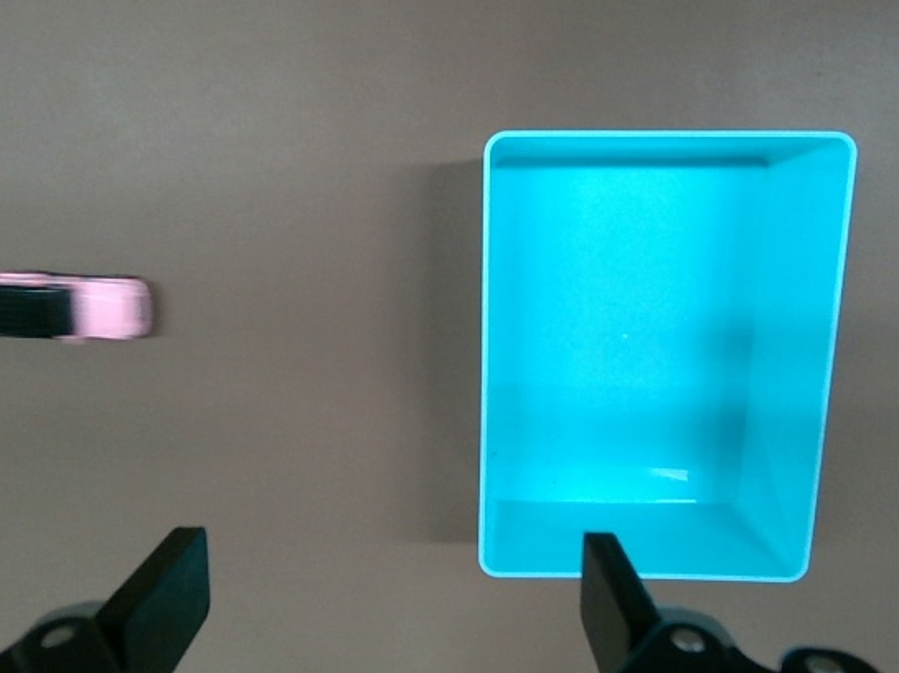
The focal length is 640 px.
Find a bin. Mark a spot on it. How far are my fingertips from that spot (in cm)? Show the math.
Where the fingertips would meet: pixel (401, 543), depth ≈ 16.4 cm
Bin: pixel (500, 358), depth ≈ 49.3 cm
Ahead = object depth - fingertip depth = 49.3 - 16.4 = 32.9 cm
Right of the fingertips ≈ 5.5 cm
Down from the fingertips ≈ -2.3 cm
Straight-line distance = √(ahead² + right² + down²) = √(32.9² + 5.5² + (-2.3)²) = 33.4 cm
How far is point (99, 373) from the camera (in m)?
0.52
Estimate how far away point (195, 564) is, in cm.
14.3
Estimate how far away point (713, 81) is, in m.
0.45
